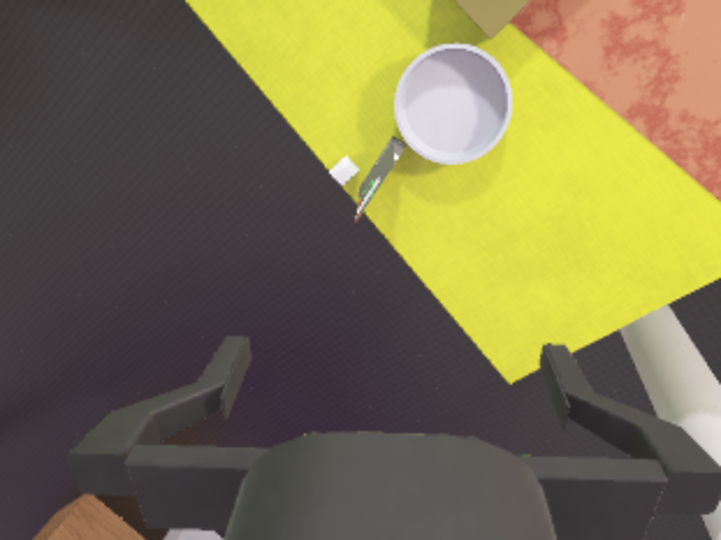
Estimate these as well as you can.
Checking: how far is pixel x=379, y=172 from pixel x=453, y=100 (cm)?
8.2 centimetres

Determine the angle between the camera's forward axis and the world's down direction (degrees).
29°

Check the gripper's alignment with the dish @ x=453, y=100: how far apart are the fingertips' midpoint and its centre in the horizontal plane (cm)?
4.2 centimetres

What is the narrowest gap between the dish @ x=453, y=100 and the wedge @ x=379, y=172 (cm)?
0.6 centimetres

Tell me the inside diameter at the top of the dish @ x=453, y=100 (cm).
8.4 centimetres

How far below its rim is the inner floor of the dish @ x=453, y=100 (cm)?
1.5 centimetres

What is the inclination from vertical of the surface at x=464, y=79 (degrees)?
90°

